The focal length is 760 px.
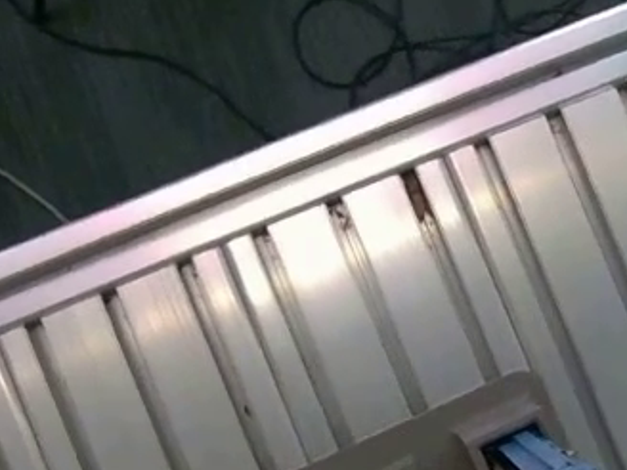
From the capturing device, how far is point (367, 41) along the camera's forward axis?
4.159 feet

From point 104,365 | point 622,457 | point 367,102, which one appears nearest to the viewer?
point 622,457

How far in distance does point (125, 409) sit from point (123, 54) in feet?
3.32

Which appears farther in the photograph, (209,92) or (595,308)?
(209,92)

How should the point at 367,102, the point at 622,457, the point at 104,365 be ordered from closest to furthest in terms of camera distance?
1. the point at 622,457
2. the point at 104,365
3. the point at 367,102

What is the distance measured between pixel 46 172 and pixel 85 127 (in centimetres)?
9.5

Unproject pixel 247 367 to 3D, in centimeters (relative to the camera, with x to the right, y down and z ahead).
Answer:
(-3.2, 6.6, 37.8)

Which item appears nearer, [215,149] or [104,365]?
[104,365]

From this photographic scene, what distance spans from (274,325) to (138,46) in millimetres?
1013

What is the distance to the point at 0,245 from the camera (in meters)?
1.27

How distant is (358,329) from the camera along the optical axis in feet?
1.23

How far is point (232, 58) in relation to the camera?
1.28 meters

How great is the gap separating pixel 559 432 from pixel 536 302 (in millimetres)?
66

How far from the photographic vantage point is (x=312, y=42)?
1.27 metres

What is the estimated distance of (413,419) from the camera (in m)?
0.36

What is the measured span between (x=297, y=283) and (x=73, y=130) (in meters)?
1.00

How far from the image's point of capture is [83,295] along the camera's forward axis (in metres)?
0.39

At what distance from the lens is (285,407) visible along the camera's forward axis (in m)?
0.37

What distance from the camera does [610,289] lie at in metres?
0.37

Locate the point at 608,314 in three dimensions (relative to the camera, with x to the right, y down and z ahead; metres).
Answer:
(0.148, 0.039, 0.365)

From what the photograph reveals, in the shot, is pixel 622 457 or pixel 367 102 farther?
pixel 367 102

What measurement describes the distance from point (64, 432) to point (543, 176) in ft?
0.89

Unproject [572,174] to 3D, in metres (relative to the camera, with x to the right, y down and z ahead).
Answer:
(0.133, -0.031, 0.381)
